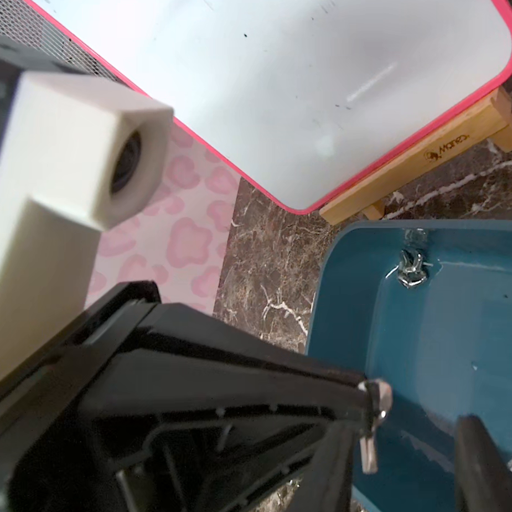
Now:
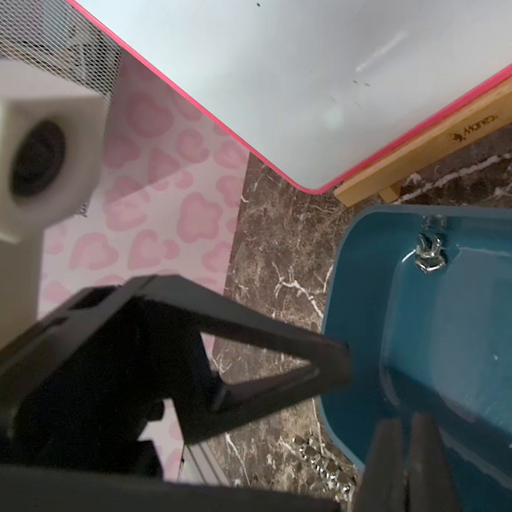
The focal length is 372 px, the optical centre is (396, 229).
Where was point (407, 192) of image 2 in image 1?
[391, 211]
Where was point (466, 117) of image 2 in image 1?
[440, 137]
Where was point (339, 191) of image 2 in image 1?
[324, 210]
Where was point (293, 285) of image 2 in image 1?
[281, 307]
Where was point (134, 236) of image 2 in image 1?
[123, 261]
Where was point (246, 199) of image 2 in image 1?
[235, 223]
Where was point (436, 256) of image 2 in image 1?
[418, 270]
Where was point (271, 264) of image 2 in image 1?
[259, 287]
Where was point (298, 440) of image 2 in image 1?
hidden
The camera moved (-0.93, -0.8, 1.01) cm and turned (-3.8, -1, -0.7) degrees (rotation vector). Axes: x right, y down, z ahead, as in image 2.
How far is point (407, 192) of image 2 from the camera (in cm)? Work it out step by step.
Match in image 1: (391, 211)
Lens distortion: small
Without the rotation = (391, 211) rotated by (3.8, 1, 0.7) degrees = (398, 186)
Parallax in x = 398 - 407 = -9 px, too small to triangulate
Depth by eye ≈ 35.4 cm
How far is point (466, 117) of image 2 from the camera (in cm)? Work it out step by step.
Match in image 1: (440, 137)
Lens distortion: small, but non-square pixels can throw off triangulation
Depth by eye ≈ 23.2 cm
